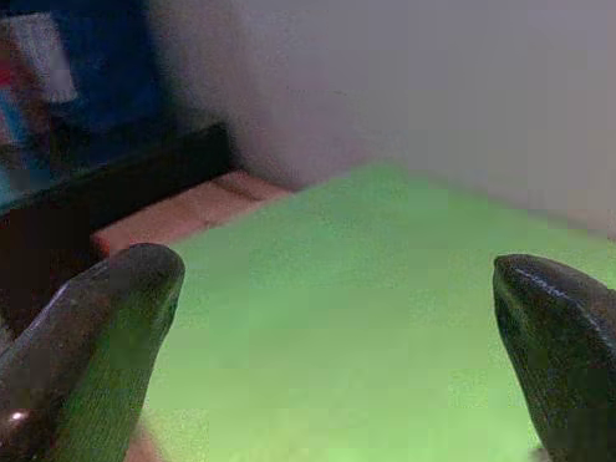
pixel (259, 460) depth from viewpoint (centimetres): 34.0
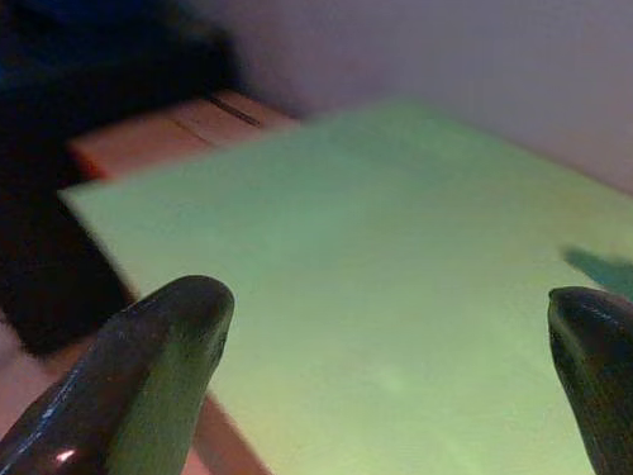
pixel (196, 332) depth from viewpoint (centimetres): 8.5
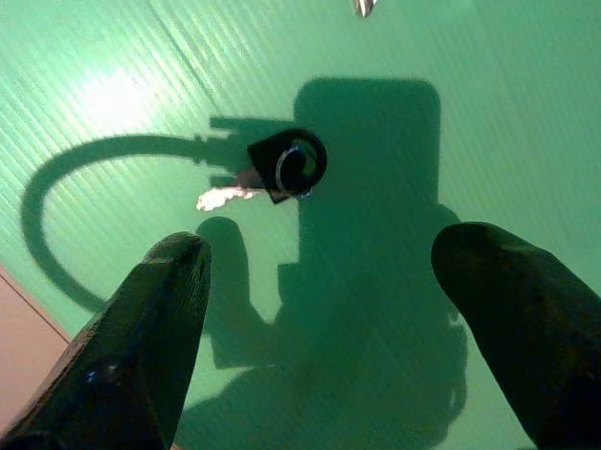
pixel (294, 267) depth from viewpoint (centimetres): 13.2
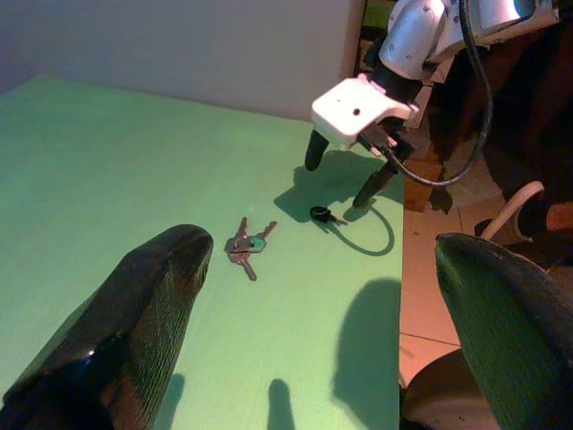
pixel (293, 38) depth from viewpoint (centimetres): 46.5
